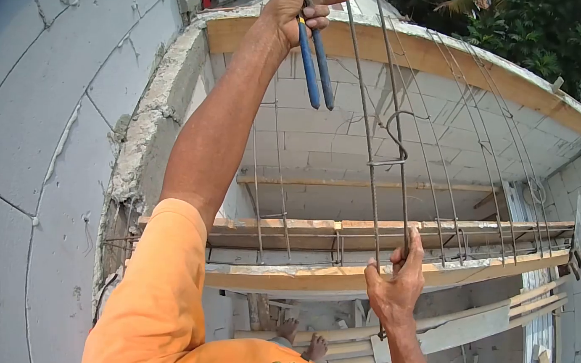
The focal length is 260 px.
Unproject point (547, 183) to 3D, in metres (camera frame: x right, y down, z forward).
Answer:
(2.545, -0.078, 1.611)

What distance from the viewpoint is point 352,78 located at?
1.17 metres

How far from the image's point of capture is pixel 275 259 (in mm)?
583

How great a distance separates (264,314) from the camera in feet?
4.25

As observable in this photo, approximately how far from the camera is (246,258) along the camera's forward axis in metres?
0.60

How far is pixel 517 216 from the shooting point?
1.59m

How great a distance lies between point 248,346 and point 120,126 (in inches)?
24.27

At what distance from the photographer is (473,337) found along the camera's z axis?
3.668 ft

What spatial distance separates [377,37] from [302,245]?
86.7 centimetres

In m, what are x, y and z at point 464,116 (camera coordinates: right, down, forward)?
(1.022, -0.428, 1.260)

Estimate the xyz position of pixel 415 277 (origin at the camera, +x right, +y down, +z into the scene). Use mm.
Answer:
(162, 125, 293)

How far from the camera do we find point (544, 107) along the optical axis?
94.5 centimetres

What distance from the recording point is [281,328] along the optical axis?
1.27 metres

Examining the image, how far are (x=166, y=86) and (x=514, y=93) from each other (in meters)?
1.61

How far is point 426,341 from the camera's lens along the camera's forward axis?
1117mm
